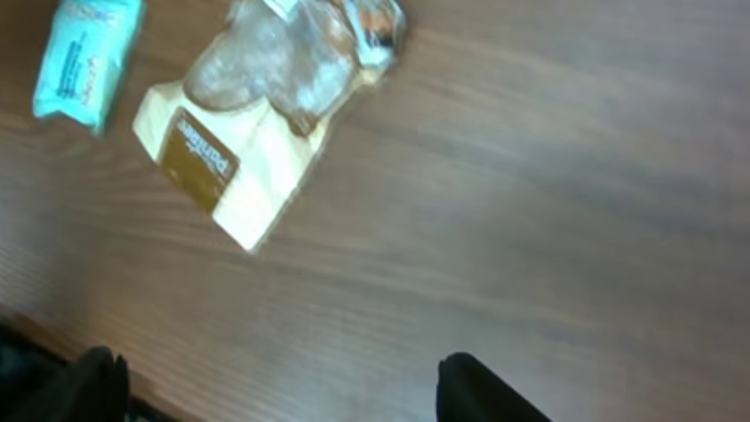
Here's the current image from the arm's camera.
If you were aiming the camera, would you swing it right or left to put the tan PanTree snack bag at x=233, y=122 dead centre?
A. right
B. left
-> B
Suppose the tan PanTree snack bag at x=233, y=122 gets bumped rightward in the photo. Does that move it toward the centre?
A. no
B. yes
-> B
